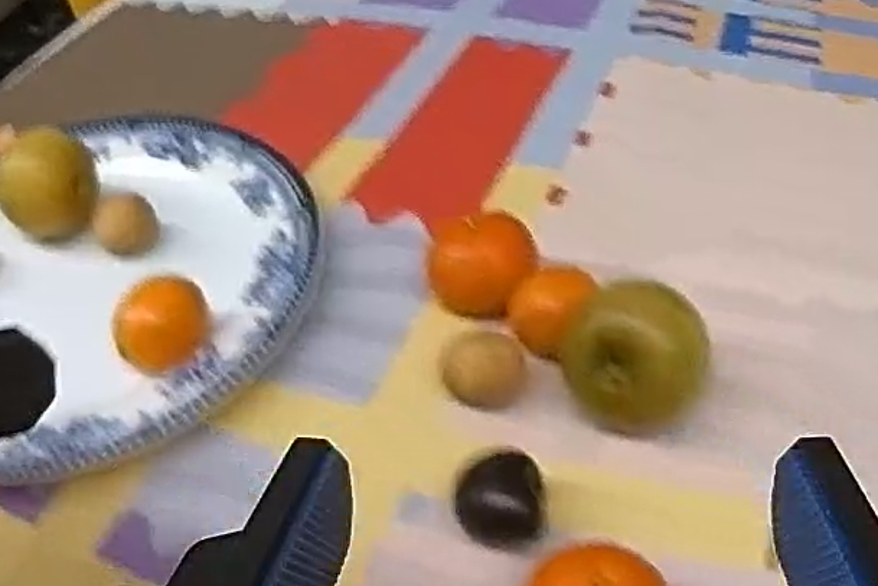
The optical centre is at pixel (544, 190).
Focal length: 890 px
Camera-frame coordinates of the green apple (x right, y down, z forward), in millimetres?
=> (23, 42, 271)
